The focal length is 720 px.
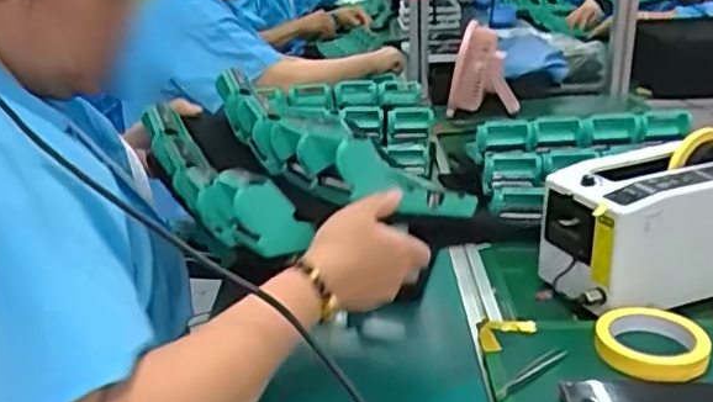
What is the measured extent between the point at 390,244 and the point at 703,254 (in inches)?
17.17

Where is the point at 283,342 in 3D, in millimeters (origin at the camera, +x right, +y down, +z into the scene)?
(-52, 101, 511)

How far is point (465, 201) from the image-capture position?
2.315 feet

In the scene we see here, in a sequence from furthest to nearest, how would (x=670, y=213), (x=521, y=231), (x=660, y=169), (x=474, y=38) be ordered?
(x=474, y=38) > (x=521, y=231) > (x=660, y=169) > (x=670, y=213)

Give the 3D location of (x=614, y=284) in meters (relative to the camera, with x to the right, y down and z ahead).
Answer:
(0.285, 0.092, 0.816)

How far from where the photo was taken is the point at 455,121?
1628 mm

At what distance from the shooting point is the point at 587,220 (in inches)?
33.46

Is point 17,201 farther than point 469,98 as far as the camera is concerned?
No

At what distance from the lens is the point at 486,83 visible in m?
1.60

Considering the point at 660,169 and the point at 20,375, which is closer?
the point at 20,375

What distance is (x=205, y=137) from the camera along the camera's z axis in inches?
34.01

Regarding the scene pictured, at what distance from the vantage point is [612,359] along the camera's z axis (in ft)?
2.40

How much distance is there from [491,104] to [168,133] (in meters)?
1.00

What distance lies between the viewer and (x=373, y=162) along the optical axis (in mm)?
648

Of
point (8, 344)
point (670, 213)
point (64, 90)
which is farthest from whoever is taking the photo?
point (670, 213)

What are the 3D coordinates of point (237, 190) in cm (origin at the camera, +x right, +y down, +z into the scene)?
(-9.8, -0.9, 58.8)

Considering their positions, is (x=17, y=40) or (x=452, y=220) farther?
(x=452, y=220)

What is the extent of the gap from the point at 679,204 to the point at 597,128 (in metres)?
0.36

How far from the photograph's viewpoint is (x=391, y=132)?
130.3cm

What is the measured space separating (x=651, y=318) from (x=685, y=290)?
0.354ft

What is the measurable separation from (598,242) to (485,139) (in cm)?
34.2

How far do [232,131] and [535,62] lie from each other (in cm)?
115.9

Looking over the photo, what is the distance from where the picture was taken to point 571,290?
860 millimetres
